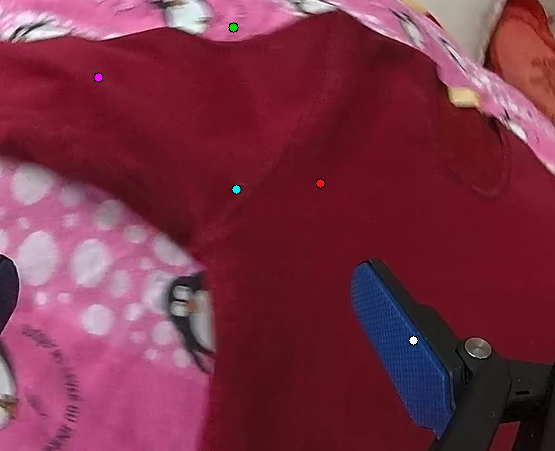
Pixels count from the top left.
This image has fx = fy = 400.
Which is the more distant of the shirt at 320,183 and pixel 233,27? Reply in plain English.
Pixel 233,27 is farther.
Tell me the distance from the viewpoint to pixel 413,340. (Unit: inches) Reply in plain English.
About 3.4 inches.
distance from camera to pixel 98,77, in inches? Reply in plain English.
The camera is 7.4 inches from pixel 98,77.
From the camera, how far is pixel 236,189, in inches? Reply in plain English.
Around 7.9 inches.
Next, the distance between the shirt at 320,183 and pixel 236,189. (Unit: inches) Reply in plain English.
My estimate is 1.9 inches.
